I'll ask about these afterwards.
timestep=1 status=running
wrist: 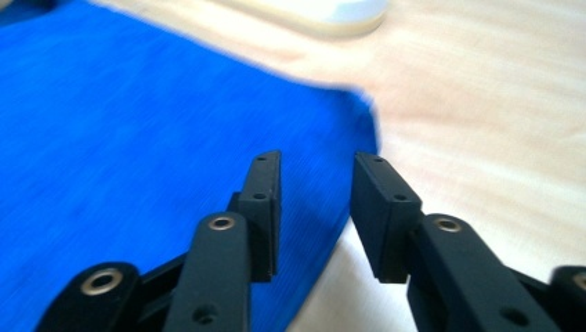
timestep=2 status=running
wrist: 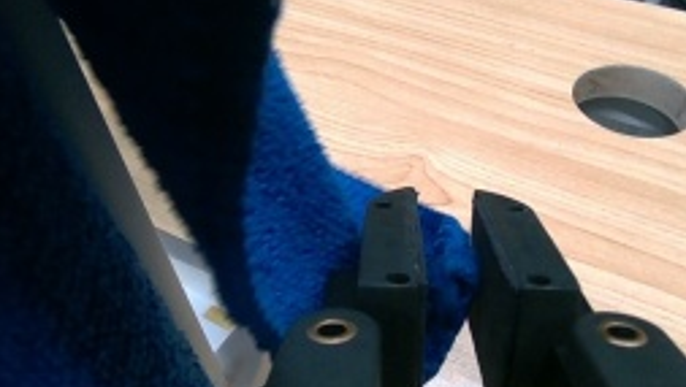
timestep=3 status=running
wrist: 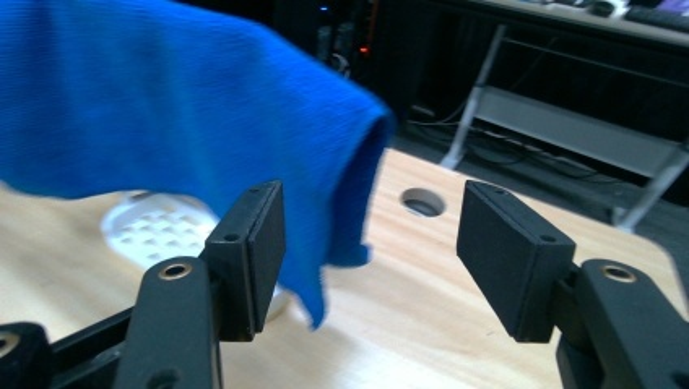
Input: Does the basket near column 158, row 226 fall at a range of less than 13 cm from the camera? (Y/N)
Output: N.
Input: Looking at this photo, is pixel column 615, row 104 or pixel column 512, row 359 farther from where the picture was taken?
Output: Pixel column 615, row 104.
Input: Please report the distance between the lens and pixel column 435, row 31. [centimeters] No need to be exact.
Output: 136 cm.
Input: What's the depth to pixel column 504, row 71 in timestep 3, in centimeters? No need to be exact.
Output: 169 cm.
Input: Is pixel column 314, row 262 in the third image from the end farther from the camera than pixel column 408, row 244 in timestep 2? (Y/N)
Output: Y.
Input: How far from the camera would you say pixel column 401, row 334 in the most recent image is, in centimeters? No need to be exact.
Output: 26 cm.
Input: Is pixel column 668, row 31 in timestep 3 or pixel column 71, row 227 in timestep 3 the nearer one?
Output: Pixel column 71, row 227 in timestep 3.
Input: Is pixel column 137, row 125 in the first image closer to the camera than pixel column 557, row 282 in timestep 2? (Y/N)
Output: N.
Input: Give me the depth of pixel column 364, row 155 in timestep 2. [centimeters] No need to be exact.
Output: 23 cm.
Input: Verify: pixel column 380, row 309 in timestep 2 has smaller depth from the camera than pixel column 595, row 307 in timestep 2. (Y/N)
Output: Y.
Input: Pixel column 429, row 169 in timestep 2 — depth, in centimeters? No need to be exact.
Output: 22 cm.
